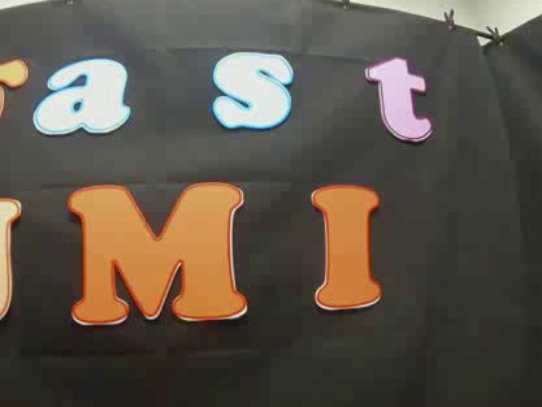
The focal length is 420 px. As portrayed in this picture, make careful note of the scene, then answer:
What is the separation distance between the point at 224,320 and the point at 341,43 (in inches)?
36.31

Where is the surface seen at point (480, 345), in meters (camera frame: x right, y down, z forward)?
(0.562, 0.419, 0.958)

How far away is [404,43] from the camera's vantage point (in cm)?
120.3

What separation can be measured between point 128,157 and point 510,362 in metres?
1.176

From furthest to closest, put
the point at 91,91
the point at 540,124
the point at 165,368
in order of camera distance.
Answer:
the point at 540,124, the point at 91,91, the point at 165,368

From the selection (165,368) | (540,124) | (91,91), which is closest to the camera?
(165,368)

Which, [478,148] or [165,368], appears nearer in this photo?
[165,368]

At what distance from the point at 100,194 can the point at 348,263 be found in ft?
1.890

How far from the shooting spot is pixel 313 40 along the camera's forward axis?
43.84 inches

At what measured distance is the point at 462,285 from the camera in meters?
0.990

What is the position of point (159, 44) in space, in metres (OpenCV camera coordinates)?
(-0.295, -0.488, 1.000)

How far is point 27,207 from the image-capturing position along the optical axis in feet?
2.637

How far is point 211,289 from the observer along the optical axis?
0.843 meters

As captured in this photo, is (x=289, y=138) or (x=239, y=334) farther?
(x=289, y=138)

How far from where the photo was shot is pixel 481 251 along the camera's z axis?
1.033 metres

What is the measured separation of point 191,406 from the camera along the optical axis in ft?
2.552

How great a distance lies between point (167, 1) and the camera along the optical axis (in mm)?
1048

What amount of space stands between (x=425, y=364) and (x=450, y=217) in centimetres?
44.6

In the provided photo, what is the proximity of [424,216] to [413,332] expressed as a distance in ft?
1.103

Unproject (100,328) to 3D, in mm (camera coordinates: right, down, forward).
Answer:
(-358, 280, 778)

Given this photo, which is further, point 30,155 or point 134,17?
point 134,17

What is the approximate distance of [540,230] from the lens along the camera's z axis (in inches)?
40.89

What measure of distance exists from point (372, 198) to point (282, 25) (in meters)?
0.629
